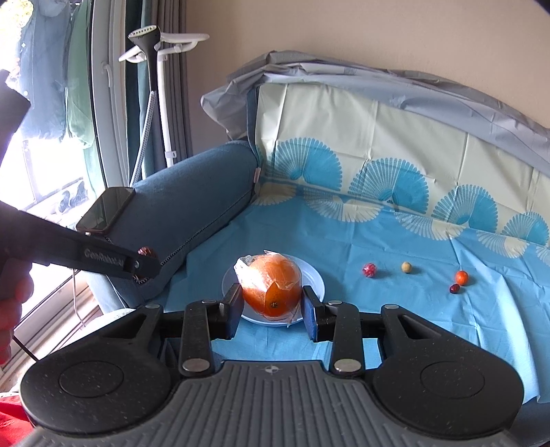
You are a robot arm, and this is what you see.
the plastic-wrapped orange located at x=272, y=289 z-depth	12.5 cm
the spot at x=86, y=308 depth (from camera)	92.4 cm
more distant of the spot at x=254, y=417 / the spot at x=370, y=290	the spot at x=370, y=290
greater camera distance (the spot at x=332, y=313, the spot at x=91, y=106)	the spot at x=91, y=106
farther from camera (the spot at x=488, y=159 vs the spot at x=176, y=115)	the spot at x=176, y=115
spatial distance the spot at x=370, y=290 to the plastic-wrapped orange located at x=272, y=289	44.9 cm
